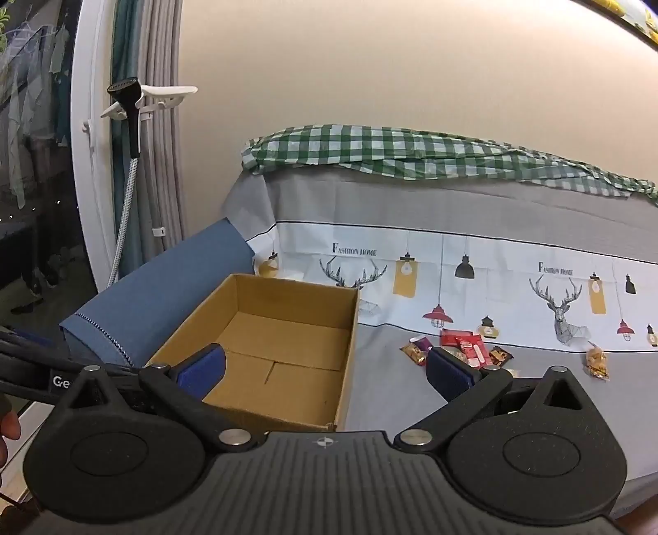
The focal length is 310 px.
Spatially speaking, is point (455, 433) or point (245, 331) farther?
point (245, 331)

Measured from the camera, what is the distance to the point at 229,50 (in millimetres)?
894

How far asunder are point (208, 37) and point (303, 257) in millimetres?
970

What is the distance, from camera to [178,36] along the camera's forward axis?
85.0cm

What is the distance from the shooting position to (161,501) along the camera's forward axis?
0.04 metres

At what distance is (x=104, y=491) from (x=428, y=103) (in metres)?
1.06

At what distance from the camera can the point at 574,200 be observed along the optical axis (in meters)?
0.70

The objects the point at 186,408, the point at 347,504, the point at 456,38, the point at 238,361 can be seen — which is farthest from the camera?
the point at 456,38

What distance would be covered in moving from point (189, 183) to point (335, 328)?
3.011ft

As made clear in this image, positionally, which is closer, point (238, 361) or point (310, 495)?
point (310, 495)

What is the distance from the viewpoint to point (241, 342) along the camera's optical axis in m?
0.60

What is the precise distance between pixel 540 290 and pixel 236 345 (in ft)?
2.58

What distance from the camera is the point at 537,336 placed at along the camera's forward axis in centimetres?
64.0

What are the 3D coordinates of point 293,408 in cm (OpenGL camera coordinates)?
(-5.3, -21.0, -45.7)

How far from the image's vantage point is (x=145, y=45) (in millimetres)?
734

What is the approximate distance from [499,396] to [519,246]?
2.790ft

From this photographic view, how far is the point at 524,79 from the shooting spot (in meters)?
0.72

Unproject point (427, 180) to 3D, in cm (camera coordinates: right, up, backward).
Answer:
(28.2, 26.7, -80.2)

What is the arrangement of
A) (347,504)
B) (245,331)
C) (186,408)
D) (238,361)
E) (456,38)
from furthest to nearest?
(456,38) → (245,331) → (238,361) → (186,408) → (347,504)

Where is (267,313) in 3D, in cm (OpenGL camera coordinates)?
(-13.3, -8.6, -68.5)

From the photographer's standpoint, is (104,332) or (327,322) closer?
(104,332)

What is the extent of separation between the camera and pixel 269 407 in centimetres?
45.6

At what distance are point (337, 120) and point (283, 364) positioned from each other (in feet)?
2.57
